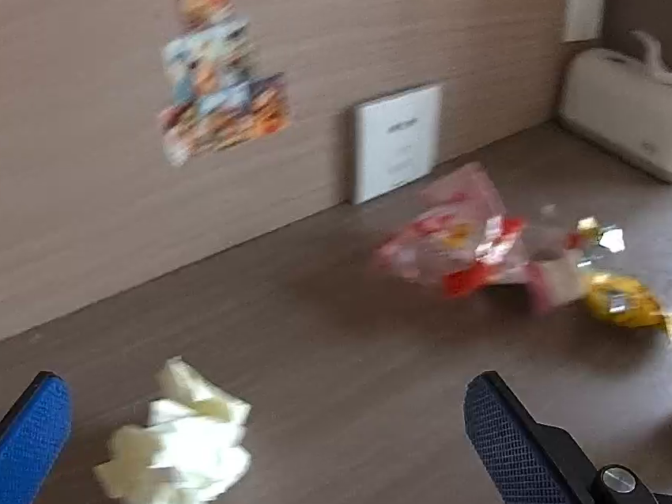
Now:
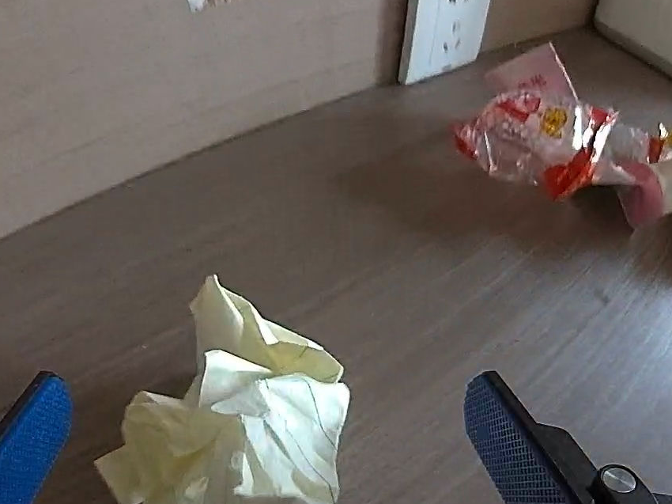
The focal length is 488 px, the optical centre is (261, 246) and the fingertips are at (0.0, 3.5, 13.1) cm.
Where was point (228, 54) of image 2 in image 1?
[206, 194]
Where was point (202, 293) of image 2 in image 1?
[167, 366]
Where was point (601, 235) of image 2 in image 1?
[502, 324]
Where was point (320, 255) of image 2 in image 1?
[264, 342]
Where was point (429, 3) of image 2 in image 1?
[372, 137]
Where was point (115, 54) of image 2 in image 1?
[120, 200]
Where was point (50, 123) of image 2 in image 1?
[74, 245]
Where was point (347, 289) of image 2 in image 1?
[279, 366]
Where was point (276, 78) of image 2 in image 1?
[246, 208]
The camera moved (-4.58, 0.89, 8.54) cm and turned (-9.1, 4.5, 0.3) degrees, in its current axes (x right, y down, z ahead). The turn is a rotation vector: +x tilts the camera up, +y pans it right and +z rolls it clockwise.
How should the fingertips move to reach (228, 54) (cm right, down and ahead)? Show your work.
Match in image 1: (206, 194)
Lens distortion: small
With the camera's turn undone = (206, 194) rotated by (9.1, -4.5, -0.3) degrees = (164, 113)
Shift in x = 164 - 228 = -64 px
Pixels from centre = 164 - 261 = -97 px
Depth = (focal length * move right - pixels from centre * move ahead) / shift = (488 * (-4.58) - (-97) * 8.54) / (-64) = (-2235.04 - (-828.38)) / (-64) = -1406.66 / (-64) = 22.0 cm
Right of the camera ~ -1.6 cm
Down from the camera ~ -9.2 cm
Offset = (right, down, depth) - fingertips = (-1.6, -9.2, 22.0) - (0.0, 3.5, 13.1) = (-1.6, -12.7, 8.9) cm
Is that point where the fingertips would close? no
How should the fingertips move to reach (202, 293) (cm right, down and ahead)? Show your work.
Match in image 1: (167, 366)
Lens distortion: too large to triangulate
Depth by eye ~ 14.6 cm
Right of the camera = (x - centre x) * depth / focal length = (202 - 261) * 14.6 / 488 = -1.8 cm
Down from the camera = (y - centre y) * depth / focal length = (293 - 246) * 14.6 / 488 = 1.4 cm
Offset = (right, down, depth) - fingertips = (-1.8, 1.4, 14.6) - (0.0, 3.5, 13.1) = (-1.8, -2.1, 1.5) cm
Is that point where the fingertips would close? no
